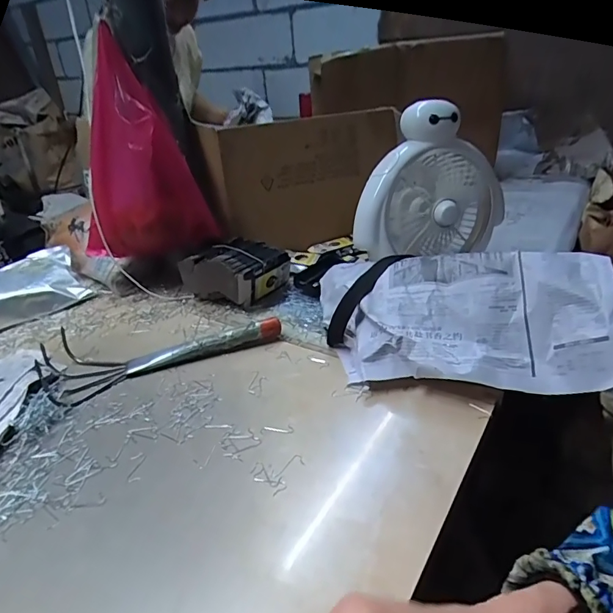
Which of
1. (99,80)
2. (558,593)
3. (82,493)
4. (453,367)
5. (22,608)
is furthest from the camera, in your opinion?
(99,80)

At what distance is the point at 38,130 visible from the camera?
95.91 inches

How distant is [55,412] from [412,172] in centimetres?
59.5

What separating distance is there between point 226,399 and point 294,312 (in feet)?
0.716

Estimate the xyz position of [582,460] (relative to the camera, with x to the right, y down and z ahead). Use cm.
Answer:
(47.3, 26.4, 77.5)

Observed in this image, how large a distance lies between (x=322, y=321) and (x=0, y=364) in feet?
1.408

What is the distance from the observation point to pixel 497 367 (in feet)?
1.624

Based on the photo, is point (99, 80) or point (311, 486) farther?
point (99, 80)

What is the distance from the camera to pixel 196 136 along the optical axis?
2.543 ft

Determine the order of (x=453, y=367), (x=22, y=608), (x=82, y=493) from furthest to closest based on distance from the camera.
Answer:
(x=453, y=367), (x=82, y=493), (x=22, y=608)

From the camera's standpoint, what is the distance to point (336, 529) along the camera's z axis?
0.379m

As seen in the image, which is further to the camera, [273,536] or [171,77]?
[171,77]

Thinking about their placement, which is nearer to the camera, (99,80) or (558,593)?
(558,593)

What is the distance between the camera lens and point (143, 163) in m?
0.694

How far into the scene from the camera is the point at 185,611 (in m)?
0.332

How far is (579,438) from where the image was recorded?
775mm

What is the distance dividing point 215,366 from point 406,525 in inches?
12.50

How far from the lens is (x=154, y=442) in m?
0.484

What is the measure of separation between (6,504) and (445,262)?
1.760 feet

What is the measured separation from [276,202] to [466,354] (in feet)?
1.627

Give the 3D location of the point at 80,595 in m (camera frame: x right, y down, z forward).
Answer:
(-0.173, 0.222, 0.347)

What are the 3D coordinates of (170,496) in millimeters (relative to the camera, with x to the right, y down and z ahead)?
(-126, 177, 420)

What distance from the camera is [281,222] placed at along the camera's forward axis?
90.0cm
